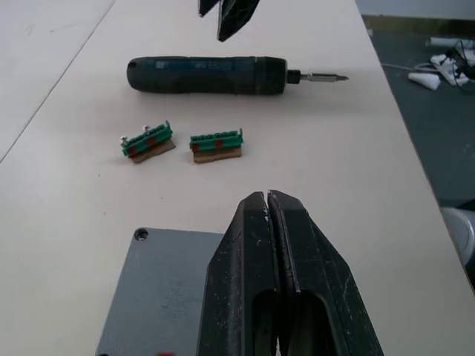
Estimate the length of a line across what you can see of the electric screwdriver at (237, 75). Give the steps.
True size ≈ 3.5 cm
Edges: (237, 57), (237, 93)
Size in the image = 93 - 57 = 36 px
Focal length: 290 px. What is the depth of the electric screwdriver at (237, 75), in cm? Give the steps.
Depth = focal length * true size / size in the image = 290 * 3.5 / 36 = 28.2 cm
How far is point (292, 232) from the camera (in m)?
0.069
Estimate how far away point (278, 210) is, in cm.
7.7
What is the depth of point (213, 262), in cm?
6.6
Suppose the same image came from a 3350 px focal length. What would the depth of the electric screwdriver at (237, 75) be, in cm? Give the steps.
Depth = focal length * true size / size in the image = 3350 * 3.5 / 36 = 325.7 cm
